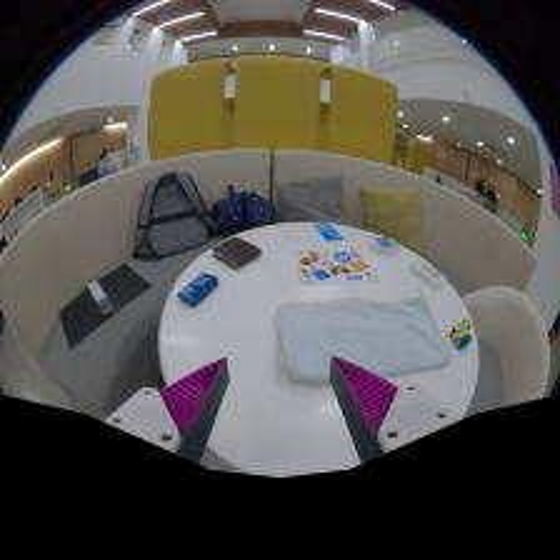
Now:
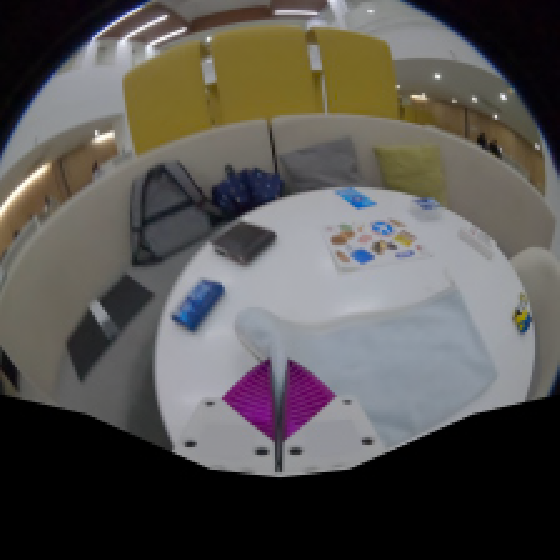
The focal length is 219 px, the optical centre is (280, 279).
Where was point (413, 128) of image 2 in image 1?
[400, 174]
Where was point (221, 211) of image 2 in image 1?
[218, 225]
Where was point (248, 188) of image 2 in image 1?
[244, 210]
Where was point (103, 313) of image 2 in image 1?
[101, 293]
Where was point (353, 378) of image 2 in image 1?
[297, 343]
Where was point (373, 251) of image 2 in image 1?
[330, 272]
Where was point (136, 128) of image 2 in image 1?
[155, 132]
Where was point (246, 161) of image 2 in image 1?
[246, 184]
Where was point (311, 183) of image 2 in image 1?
[298, 214]
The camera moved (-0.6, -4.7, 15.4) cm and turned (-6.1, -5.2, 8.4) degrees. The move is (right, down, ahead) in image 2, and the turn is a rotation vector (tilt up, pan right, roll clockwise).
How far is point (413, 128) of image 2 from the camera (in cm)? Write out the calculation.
Same point in image 1: (400, 174)
Lens distortion: too large to triangulate
Depth ≈ 83.6 cm
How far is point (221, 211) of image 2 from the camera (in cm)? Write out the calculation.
Same point in image 1: (218, 225)
Lens distortion: small
Corrected for the turn = (218, 225) rotated by (6.1, 5.2, -8.4) degrees = (228, 210)
Shift in x = 228 - 221 = 7 px, too small to triangulate
Depth ≈ 98.1 cm
